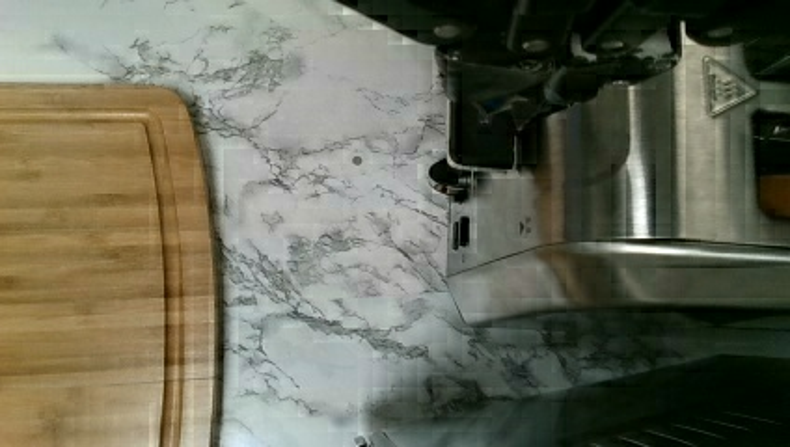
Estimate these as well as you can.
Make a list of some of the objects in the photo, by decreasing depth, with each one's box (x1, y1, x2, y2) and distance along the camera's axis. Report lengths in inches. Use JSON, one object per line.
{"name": "wooden cutting board", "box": [0, 86, 216, 447], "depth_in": 12.2}
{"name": "stainless steel toaster", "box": [447, 35, 790, 324], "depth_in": 7.6}

